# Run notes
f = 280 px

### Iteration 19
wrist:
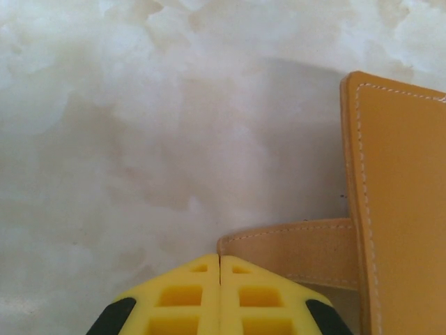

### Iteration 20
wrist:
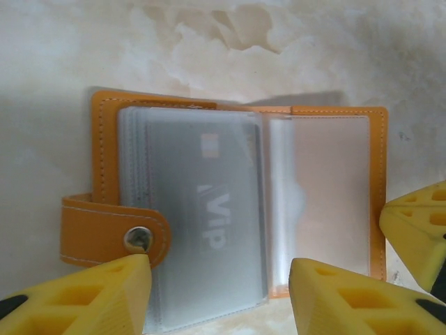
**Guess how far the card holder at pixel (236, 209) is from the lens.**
approx. 0.128 meters

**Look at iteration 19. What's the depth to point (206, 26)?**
approx. 0.112 meters

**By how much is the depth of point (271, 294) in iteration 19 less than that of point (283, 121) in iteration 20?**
0.072 meters

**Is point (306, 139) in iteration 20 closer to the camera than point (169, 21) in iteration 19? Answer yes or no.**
no

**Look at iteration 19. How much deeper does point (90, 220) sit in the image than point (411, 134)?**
approx. 0.031 meters

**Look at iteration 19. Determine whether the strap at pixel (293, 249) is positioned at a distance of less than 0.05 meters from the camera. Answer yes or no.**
no

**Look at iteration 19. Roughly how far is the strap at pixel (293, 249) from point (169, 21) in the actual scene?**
approx. 0.101 meters

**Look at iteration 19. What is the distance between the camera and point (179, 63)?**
approx. 0.111 meters

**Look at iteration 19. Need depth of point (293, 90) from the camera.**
approx. 0.110 meters

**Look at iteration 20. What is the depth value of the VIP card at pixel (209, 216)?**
approx. 0.122 meters

